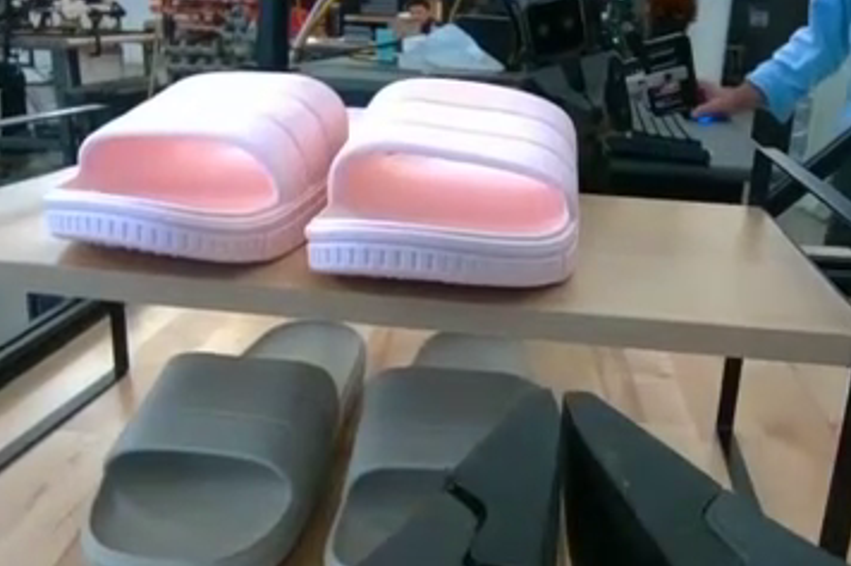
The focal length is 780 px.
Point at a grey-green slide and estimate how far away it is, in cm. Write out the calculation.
Location: (225, 447)
Edges: (138, 416), (317, 490)
Span in pixels = sqrt((317 - 138)^2 + (490 - 416)^2) = 194 px
Real span: about 9.6 cm
Distance = focal length * real span / span in pixels = 780 * 9.6 / 194 = 38.6 cm
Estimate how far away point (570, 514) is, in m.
0.09
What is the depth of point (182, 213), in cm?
30.8
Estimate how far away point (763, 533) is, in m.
0.07
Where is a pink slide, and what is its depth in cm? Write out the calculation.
Location: (452, 175)
Edges: (333, 172), (576, 192)
Span in pixels = sqrt((576 - 333)^2 + (192 - 172)^2) = 244 px
Real span: about 9.6 cm
Distance = focal length * real span / span in pixels = 780 * 9.6 / 244 = 30.7 cm
